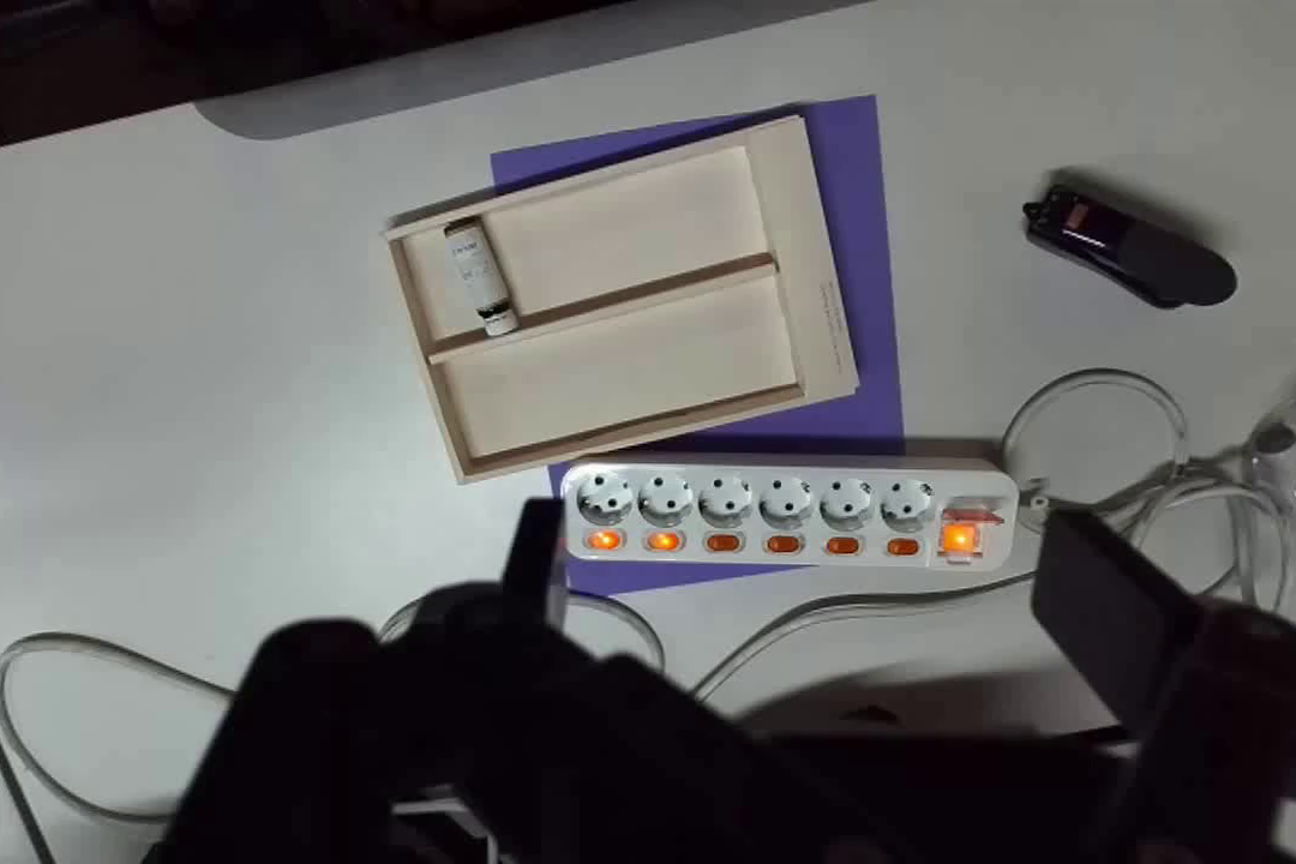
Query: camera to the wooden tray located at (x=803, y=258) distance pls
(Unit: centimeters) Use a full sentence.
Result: Looking through the camera, the wooden tray located at (x=803, y=258) is about 58.7 cm away.
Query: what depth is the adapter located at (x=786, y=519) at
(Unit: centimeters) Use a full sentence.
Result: Seen from the camera, the adapter located at (x=786, y=519) lies at a depth of 61.9 cm.
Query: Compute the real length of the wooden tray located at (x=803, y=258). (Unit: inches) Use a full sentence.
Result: Based on the photo, the length of the wooden tray located at (x=803, y=258) is estimated at 11.3 in.
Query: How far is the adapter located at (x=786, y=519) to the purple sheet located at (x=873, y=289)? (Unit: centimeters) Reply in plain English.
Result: Straight-line distance, the adapter located at (x=786, y=519) to the purple sheet located at (x=873, y=289): 16.9 cm.
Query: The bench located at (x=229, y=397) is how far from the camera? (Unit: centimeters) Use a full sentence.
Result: The distance from the camera to the bench located at (x=229, y=397) is 62.3 cm.
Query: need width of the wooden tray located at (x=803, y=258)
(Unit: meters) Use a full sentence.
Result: For the wooden tray located at (x=803, y=258), the width is 0.186 m.
